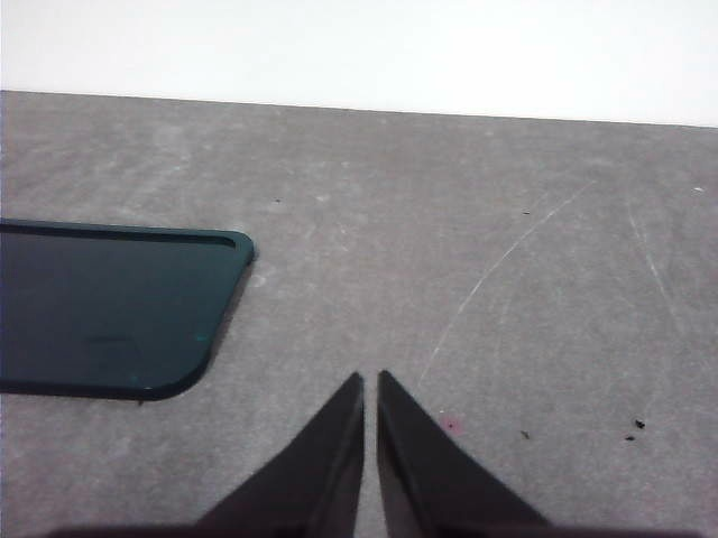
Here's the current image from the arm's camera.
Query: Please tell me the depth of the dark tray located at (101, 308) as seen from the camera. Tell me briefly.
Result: Maybe 31.5 centimetres.
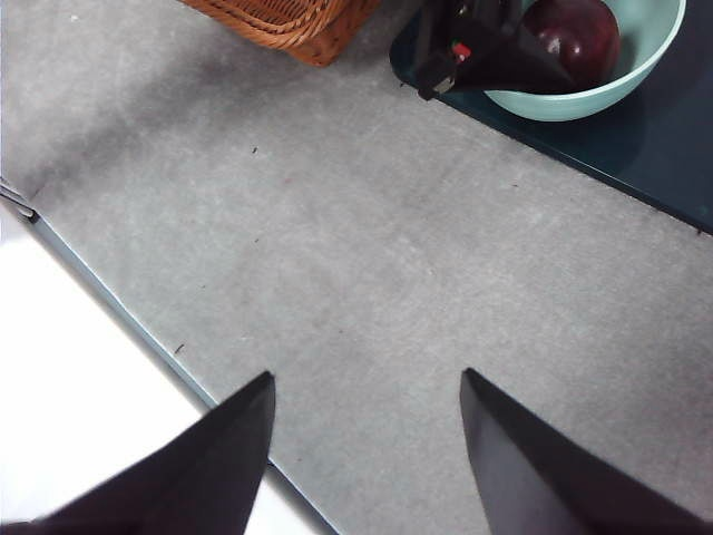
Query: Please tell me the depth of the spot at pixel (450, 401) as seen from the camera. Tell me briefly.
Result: Maybe 28.5 centimetres.
